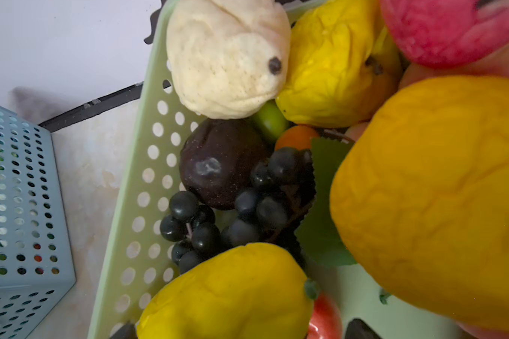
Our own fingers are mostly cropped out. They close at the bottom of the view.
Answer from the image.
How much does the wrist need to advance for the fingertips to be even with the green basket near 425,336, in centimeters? 2.1 centimeters
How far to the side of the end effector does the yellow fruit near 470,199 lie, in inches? Right 2.1 inches
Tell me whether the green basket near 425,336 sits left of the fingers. Nope
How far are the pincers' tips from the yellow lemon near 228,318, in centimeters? 1.0 centimeters
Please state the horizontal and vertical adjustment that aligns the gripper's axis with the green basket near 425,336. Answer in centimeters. Right 9.5 centimeters, down 3.2 centimeters
